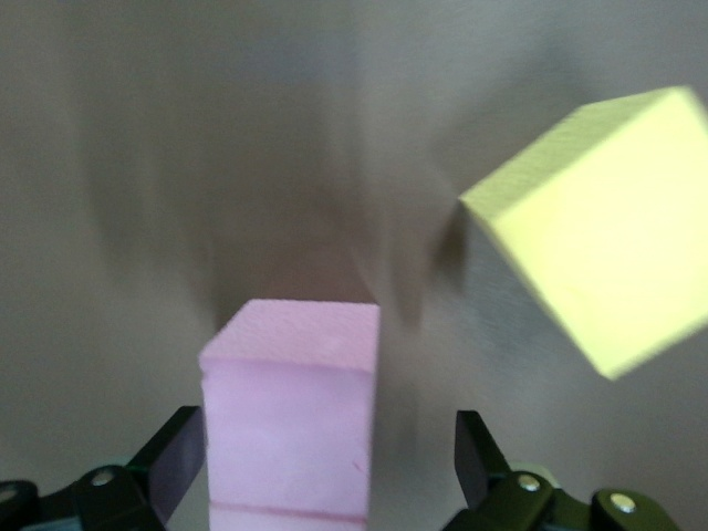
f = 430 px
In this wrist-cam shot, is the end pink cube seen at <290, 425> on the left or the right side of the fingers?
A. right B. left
B. left

